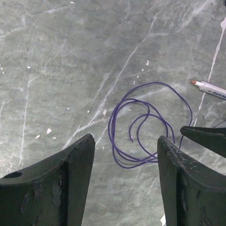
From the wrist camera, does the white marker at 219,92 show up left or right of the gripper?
Pretty sure it's right.
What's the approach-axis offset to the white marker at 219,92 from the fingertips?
13.1 cm ahead.
